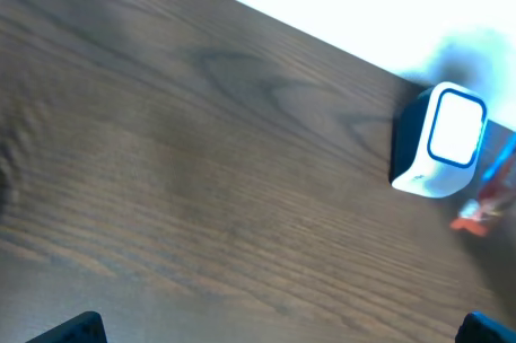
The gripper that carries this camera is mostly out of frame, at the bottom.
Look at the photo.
Does the packet located at column 500, row 190 lie closer than 200 millimetres to the tips of the claw? Yes or no?
No.
What is the separation between the fingertips and the scanner located at column 438, row 142 (mm)? Answer in a sentence.
Distance from the claw tips to the scanner located at column 438, row 142 is estimated at 397 millimetres.
